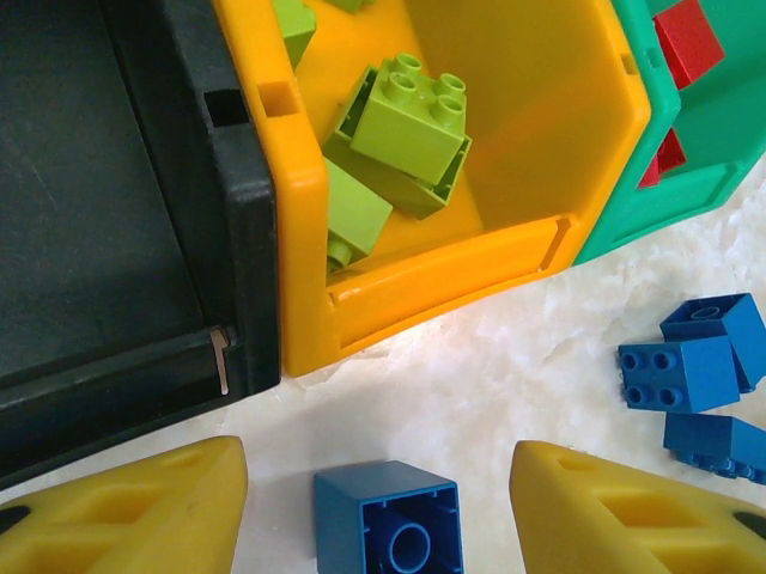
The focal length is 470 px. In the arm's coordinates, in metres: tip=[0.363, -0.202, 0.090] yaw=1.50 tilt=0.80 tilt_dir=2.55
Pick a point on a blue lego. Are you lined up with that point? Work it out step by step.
Blue lego: pixel (389, 520)
Going straight down, the gripper lands at: (278, 433)
Error right in the image: about 0.023 m
Error up in the image: about -0.021 m
Image right, in the arm's axes = (cos(yaw), sin(yaw)) = (cos(1.50), sin(1.50)) = (0.071, 0.997)
Image up, in the arm's axes = (-sin(yaw), cos(yaw)) = (-0.997, 0.071)
Move = error right * image right + error up * image up = 0.023 * (0.071, 0.997) + (-0.021) * (-0.997, 0.071) = (0.023, 0.021) m
Target = tip + move = (0.363, -0.202) + (0.023, 0.021) = (0.386, -0.181) m
Length of the move = sqrt(0.023^2 + 0.021^2) = 0.031 m
Lined up (within 0.02 m)? 0.031 >= 0.02, so no
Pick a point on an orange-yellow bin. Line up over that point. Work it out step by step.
Orange-yellow bin: pixel (419, 281)
Going straight down, the gripper lands at: (278, 433)
Error right in the image: about 0.028 m
Error up in the image: about 0.046 m
Image right, in the arm's axes = (cos(yaw), sin(yaw)) = (cos(1.50), sin(1.50)) = (0.071, 0.997)
Image up, in the arm's axes = (-sin(yaw), cos(yaw)) = (-0.997, 0.071)
Move = error right * image right + error up * image up = 0.028 * (0.071, 0.997) + 0.046 * (-0.997, 0.071) = (-0.044, 0.031) m
Target = tip + move = (0.363, -0.202) + (-0.044, 0.031) = (0.319, -0.171) m
Length of the move = sqrt((-0.044)^2 + 0.031^2) = 0.054 m
Already lined up (within 0.02 m)? 0.054 >= 0.02, so no
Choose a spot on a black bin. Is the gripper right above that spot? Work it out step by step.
Black bin: pixel (107, 215)
Going straight down, the gripper lands at: (278, 433)
Error right in the image: about -0.058 m
Error up in the image: about 0.066 m
Image right, in the arm's axes = (cos(yaw), sin(yaw)) = (cos(1.50), sin(1.50)) = (0.071, 0.997)
Image up, in the arm's axes = (-sin(yaw), cos(yaw)) = (-0.997, 0.071)
Move = error right * image right + error up * image up = -0.058 * (0.071, 0.997) + 0.066 * (-0.997, 0.071) = (-0.070, -0.053) m
Target = tip + move = (0.363, -0.202) + (-0.070, -0.053) = (0.293, -0.255) m
Length of the move = sqrt((-0.070)^2 + (-0.053)^2) = 0.088 m
Lined up (within 0.02 m)? 0.088 >= 0.02, so no
